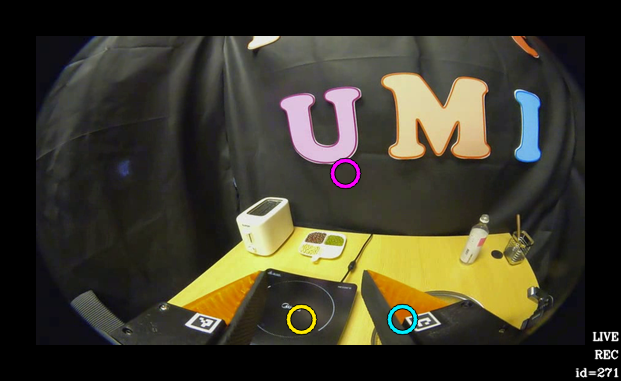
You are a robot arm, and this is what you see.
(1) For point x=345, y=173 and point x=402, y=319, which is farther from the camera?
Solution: point x=345, y=173
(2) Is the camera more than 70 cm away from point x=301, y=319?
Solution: no
